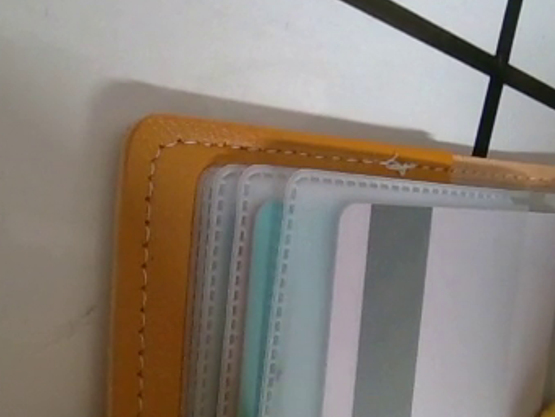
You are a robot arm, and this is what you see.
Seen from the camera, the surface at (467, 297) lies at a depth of 11.0 cm.
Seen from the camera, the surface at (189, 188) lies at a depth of 8.8 cm.
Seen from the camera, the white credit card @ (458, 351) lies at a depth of 11.0 cm.
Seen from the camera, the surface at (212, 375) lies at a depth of 9.0 cm.
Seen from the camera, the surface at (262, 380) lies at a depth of 9.1 cm.
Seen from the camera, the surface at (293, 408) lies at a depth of 9.4 cm.
